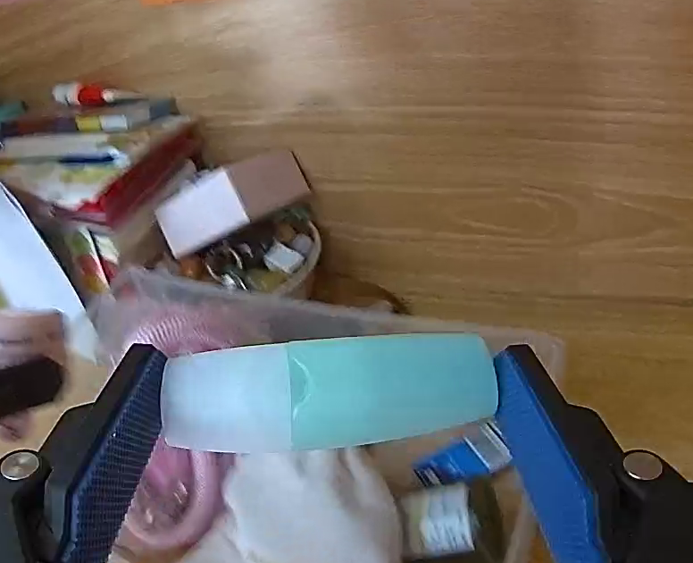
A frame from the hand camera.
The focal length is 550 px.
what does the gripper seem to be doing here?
moving a bottle into or out of a bin
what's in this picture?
a gripper with blue pads holds a white and teal bottle over a clear bin of assorted items, with books and a small basket nearby on a wood-grain surface.
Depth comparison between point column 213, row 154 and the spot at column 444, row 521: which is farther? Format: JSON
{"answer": "point column 213, row 154"}
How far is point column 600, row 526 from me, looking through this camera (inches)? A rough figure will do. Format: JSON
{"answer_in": 3}
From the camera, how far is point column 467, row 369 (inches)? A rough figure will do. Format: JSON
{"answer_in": 5}
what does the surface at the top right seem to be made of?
it looks like wood, or something with a wood-grain finish.
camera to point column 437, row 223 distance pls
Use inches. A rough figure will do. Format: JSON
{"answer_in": 14}
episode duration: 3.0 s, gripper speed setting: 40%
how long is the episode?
3.0 s
